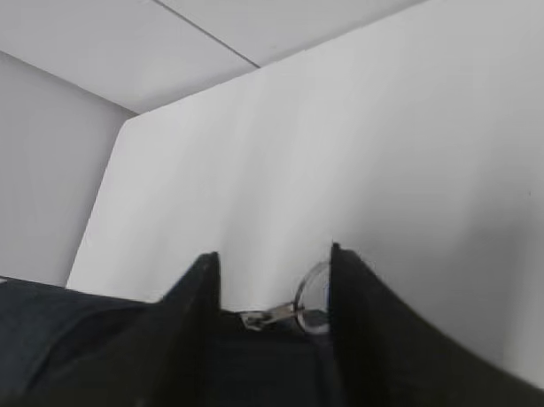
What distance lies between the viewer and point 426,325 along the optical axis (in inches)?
3.25

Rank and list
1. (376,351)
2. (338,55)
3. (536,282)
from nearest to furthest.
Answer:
1. (376,351)
2. (536,282)
3. (338,55)

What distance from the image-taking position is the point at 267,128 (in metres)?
0.39

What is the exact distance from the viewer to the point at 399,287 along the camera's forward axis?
0.23 m

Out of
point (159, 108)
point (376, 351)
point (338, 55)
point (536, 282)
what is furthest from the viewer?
point (159, 108)

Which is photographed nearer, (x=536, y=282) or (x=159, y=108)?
(x=536, y=282)

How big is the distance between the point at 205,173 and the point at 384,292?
0.38 m

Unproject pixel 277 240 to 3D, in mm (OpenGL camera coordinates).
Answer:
(4, -28, -333)

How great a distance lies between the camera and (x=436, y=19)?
0.27m

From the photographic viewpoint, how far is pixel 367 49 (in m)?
0.32

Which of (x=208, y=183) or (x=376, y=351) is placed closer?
(x=376, y=351)

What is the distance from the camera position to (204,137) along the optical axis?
49.3 cm

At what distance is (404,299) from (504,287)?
0.05m

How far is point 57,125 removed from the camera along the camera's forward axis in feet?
2.31

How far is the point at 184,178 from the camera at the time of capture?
50.2 centimetres

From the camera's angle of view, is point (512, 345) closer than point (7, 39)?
Yes

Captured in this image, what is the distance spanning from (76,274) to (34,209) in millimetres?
124

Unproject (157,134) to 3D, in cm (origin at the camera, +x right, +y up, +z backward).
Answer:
(-16.4, 9.8, -62.2)

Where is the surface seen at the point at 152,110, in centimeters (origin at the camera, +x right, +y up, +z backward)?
(-18.7, 14.7, -68.1)

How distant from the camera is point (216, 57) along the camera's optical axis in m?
0.46

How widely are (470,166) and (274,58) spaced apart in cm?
25.8

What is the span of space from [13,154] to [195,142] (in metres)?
0.35

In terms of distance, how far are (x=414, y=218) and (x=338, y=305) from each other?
0.14m
